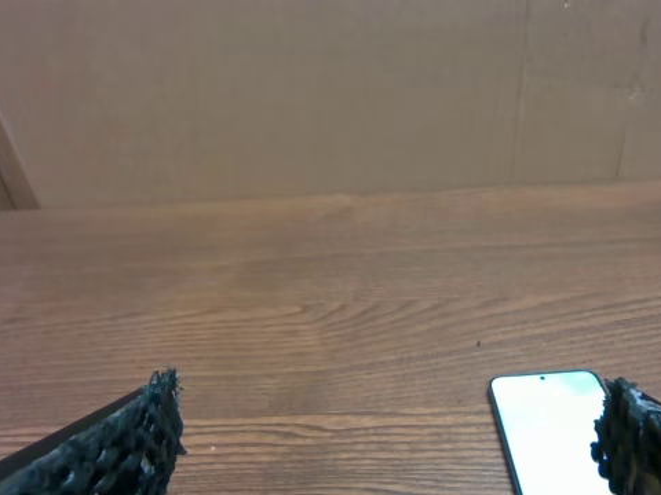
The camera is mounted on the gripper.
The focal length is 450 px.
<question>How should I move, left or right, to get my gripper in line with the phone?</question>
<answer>Right</answer>
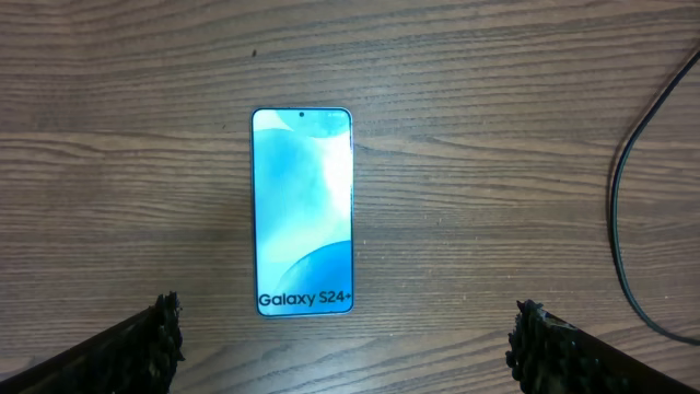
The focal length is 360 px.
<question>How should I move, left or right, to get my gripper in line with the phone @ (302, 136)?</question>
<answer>Left</answer>
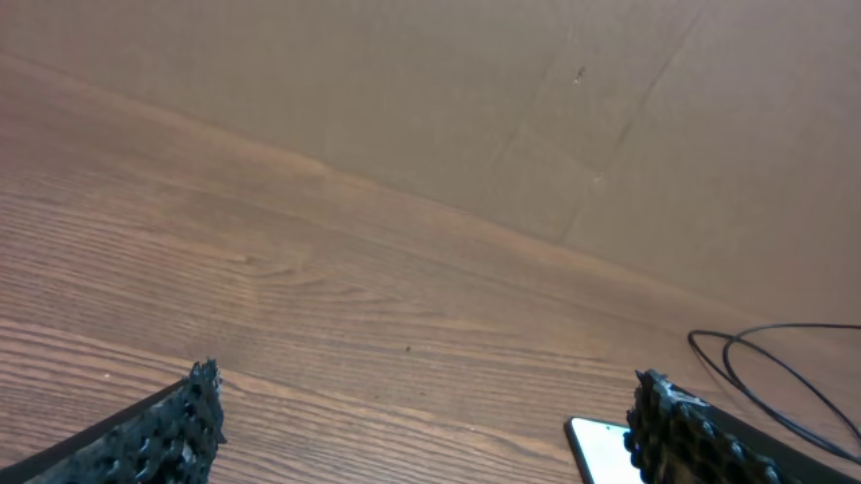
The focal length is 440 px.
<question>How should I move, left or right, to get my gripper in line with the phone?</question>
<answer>Right</answer>
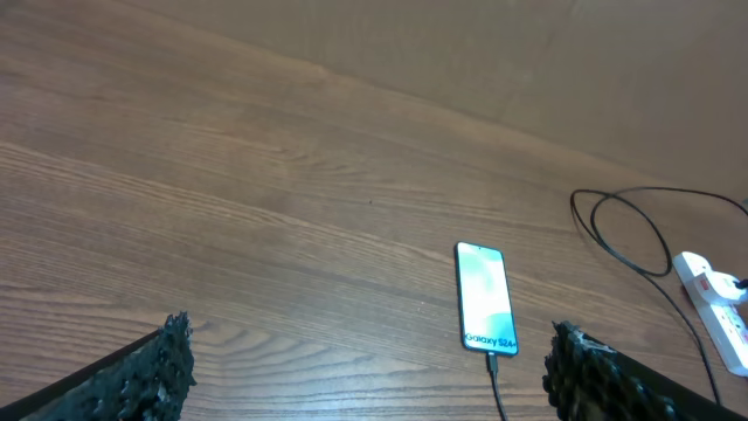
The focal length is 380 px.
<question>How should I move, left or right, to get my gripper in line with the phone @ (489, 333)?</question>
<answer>Right</answer>
